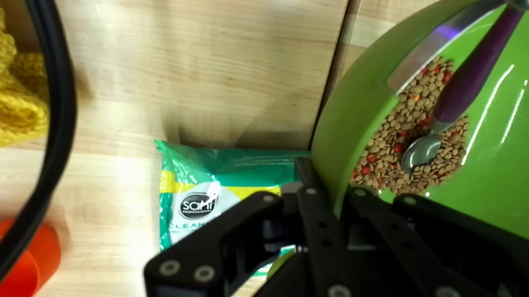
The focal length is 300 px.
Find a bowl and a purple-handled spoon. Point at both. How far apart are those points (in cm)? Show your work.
Bowl: at (351, 111), depth ≈ 12.6 cm
Purple-handled spoon: at (466, 78), depth ≈ 15.0 cm
Gap across the image ≈ 6.6 cm
Depth gap = 15.0 - 12.6 = 2.4 cm
Total distance = √(gap across the image² + depth gap²) = √(6.6² + 2.4²) = 7.0 cm
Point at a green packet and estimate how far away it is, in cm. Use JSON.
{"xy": [231, 169], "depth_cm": 26.9}
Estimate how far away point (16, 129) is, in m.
0.198
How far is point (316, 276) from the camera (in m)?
0.074
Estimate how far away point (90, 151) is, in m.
0.279
